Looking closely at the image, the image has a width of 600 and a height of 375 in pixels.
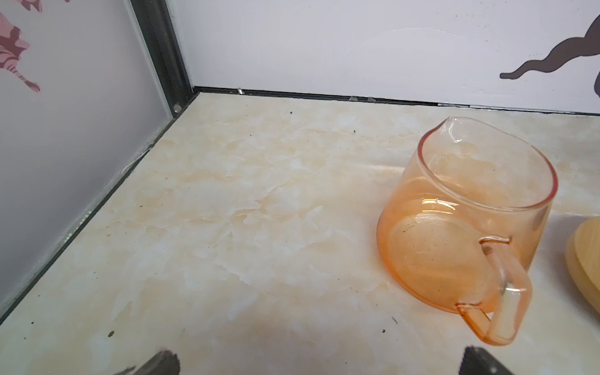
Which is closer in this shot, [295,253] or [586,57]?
[295,253]

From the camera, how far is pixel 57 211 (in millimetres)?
308

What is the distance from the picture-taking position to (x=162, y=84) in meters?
0.450

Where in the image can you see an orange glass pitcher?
(462,218)

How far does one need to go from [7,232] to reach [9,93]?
110mm

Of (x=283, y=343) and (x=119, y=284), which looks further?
(x=119, y=284)

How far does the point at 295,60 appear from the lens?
1.405ft

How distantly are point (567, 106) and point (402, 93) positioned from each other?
0.221 meters

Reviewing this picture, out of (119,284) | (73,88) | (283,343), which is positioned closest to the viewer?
(283,343)

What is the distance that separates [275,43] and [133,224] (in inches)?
11.35

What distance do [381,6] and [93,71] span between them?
0.341m

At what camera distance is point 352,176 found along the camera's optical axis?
0.295 metres

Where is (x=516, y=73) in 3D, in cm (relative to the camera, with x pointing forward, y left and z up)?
(38.3, -28.9, 14.1)

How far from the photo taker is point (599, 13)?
0.335 metres

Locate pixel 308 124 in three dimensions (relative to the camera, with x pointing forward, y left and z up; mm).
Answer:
(366, -11, 71)

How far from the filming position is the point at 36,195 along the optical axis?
291 mm

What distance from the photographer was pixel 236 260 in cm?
23.2

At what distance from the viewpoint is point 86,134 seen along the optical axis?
33.9 centimetres
